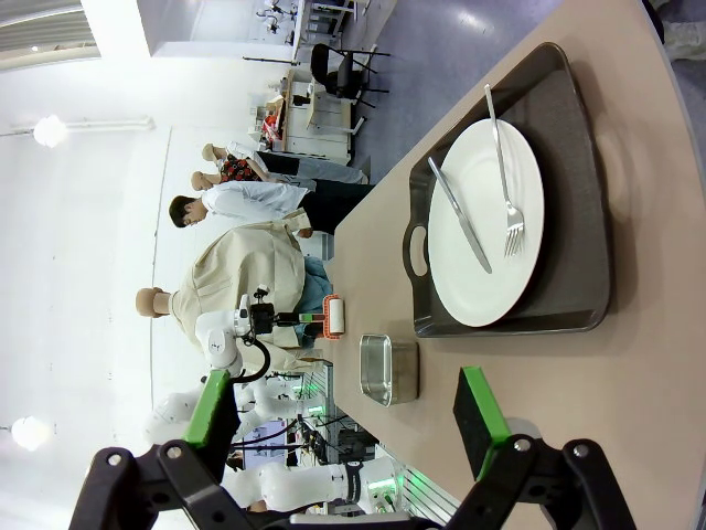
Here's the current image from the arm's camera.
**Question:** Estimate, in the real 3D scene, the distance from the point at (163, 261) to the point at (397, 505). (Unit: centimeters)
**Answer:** It's about 416.0cm.

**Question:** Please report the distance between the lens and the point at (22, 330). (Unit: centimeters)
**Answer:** Looks like 363.3cm.

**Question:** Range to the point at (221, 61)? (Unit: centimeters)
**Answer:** Maybe 388.2cm.

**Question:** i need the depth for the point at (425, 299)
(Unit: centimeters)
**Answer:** 63.9cm.

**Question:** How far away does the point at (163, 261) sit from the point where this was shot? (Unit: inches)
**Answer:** Maybe 171.0in.

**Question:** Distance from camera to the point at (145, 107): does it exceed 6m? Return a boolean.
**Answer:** false

